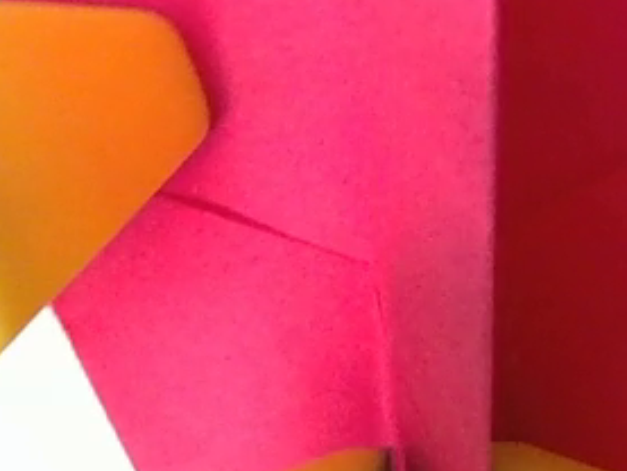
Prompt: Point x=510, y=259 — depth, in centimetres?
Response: 9.1 centimetres.

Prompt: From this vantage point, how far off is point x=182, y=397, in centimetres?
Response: 12.0 centimetres.

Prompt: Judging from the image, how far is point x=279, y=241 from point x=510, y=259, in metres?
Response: 0.029 metres.

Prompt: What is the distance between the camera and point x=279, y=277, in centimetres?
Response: 10.8 centimetres.

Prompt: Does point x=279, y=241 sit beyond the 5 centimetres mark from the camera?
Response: Yes.

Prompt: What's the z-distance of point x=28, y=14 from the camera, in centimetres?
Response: 8.9 centimetres.

